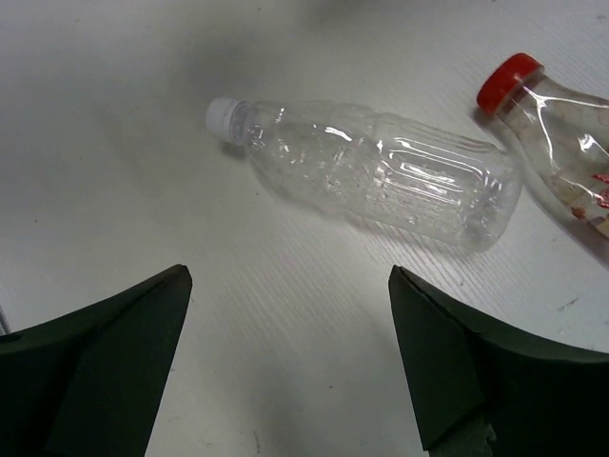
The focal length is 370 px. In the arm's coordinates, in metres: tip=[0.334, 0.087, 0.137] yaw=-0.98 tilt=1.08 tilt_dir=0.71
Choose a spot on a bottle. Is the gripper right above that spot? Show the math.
Bottle: pixel (341, 159)
Spot straight below the gripper: (330, 288)
Gap right in the picture ≈ 0.008 m
Gap up in the picture ≈ 0.096 m
Picture right, in the arm's axes = (cos(yaw), sin(yaw)) = (cos(-0.98), sin(-0.98)) = (0.557, -0.830)
Picture up, in the arm's axes = (-sin(yaw), cos(yaw)) = (0.830, 0.557)
Move = gap right * picture right + gap up * picture up = 0.008 * (0.557, -0.830) + 0.096 * (0.830, 0.557) = (0.084, 0.047) m
Target = tip + move = (0.334, 0.087) + (0.084, 0.047) = (0.418, 0.134) m
Length of the move = sqrt(0.084^2 + 0.047^2) = 0.096 m
Lined up (within 0.02 m)? 0.096 >= 0.02, so no
